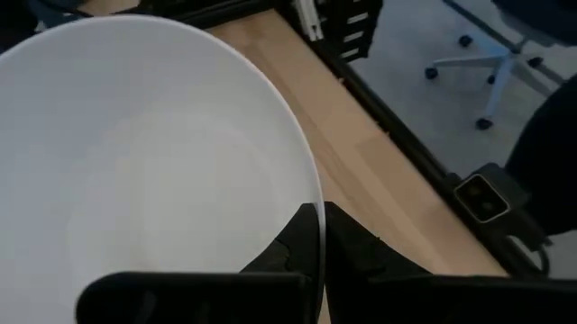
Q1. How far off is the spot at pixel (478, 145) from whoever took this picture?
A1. 1529 mm.

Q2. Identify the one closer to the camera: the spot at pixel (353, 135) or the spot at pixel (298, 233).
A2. The spot at pixel (298, 233).

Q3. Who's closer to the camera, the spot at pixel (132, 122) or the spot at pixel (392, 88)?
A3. The spot at pixel (132, 122).

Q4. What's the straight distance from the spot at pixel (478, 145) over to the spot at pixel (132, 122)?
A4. 1751 mm.

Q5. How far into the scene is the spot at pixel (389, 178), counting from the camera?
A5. 351 mm.

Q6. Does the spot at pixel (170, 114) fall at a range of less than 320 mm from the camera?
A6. Yes.

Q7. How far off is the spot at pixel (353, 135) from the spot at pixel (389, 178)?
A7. 74 mm.

